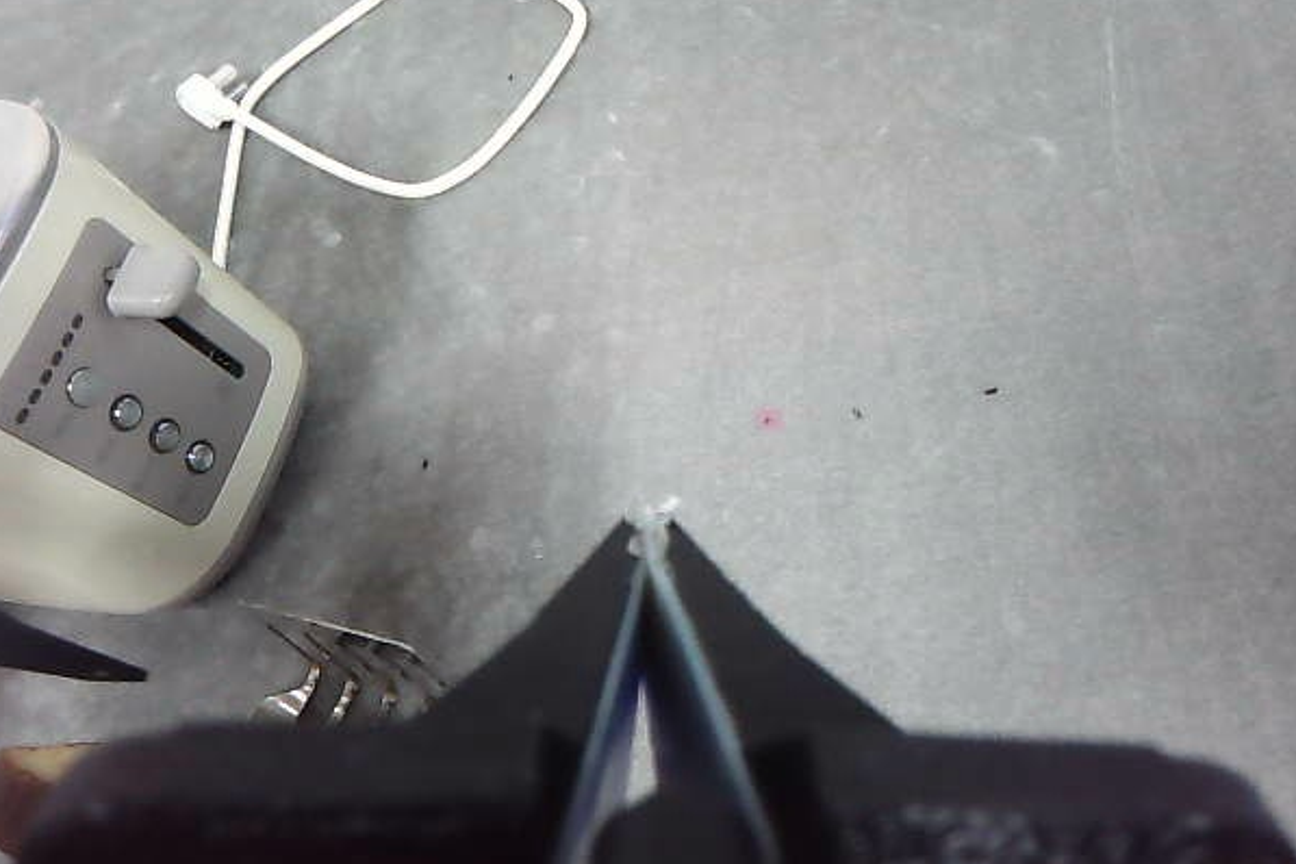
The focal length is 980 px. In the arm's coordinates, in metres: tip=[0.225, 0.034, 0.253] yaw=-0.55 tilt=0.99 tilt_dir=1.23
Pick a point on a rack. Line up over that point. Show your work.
Rack: pixel (346, 665)
Spot straight below the gripper: (867, 815)
Gap right in the image ≈ -0.205 m
Gap up in the image ≈ 0.061 m
Image right, in the arm's axes = (cos(yaw), sin(yaw)) = (cos(-0.55), sin(-0.55)) = (0.853, -0.523)
Image up, in the arm's axes = (-sin(yaw), cos(yaw)) = (0.523, 0.853)
Move = gap right × image right + gap up × image up = -0.205 × (0.853, -0.523) + 0.061 × (0.523, 0.853) = (-0.143, 0.159) m
Goal = tip + move = (0.225, 0.034) + (-0.143, 0.159) = (0.082, 0.193) m
Distance to move = √((-0.143)² + 0.159²) = 0.214 m
Lined up to begin with (within 0.02 m)? 0.214 ≥ 0.02, so no
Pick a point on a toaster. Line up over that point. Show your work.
Toaster: pixel (105, 420)
Spot straight below the gripper: (867, 815)
Gap right in the image ≈ -0.247 m
Gap up in the image ≈ 0.120 m
Image right, in the arm's axes = (cos(yaw), sin(yaw)) = (cos(-0.55), sin(-0.55)) = (0.853, -0.523)
Image up, in the arm's axes = (-sin(yaw), cos(yaw)) = (0.523, 0.853)
Move = gap right × image right + gap up × image up = -0.247 × (0.853, -0.523) + 0.120 × (0.523, 0.853) = (-0.148, 0.232) m
Goal = tip + move = (0.225, 0.034) + (-0.148, 0.232) = (0.077, 0.266) m
Distance to move = √((-0.148)² + 0.232²) = 0.275 m
Lined up to begin with (within 0.02 m)? 0.275 ≥ 0.02, so no
